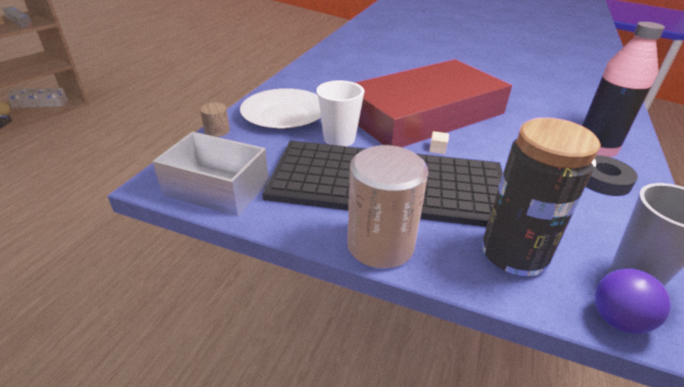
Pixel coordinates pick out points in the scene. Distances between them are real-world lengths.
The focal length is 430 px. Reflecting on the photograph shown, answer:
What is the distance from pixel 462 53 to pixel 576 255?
0.64 meters

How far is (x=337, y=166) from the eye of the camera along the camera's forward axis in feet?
1.86

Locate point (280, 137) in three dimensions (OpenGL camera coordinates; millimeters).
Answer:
(-94, 87, -657)

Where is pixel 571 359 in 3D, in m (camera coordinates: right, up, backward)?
(0.214, -0.155, -0.395)

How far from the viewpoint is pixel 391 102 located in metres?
0.64

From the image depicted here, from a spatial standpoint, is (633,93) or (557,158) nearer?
(557,158)

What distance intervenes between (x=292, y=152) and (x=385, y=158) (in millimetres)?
212

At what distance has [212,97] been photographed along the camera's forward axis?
2174 mm

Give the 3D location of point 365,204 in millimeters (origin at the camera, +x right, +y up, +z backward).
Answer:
(22, -10, -398)

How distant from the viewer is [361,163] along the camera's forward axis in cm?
40.5

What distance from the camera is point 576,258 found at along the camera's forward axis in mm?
463

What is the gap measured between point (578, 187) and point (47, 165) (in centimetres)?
187.0

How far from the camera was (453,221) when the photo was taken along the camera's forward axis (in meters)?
0.50

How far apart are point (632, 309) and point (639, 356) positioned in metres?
0.05

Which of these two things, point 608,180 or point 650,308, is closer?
point 650,308

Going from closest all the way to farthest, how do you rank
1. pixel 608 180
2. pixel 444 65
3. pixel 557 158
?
pixel 557 158 → pixel 608 180 → pixel 444 65

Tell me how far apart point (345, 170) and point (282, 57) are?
2.26m

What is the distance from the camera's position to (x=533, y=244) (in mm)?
407

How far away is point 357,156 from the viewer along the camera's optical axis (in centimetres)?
41.4

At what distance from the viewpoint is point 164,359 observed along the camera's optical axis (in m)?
1.03

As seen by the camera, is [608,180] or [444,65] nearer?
[608,180]

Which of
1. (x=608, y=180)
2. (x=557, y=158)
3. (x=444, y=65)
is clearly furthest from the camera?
(x=444, y=65)

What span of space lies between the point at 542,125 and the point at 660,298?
176 millimetres
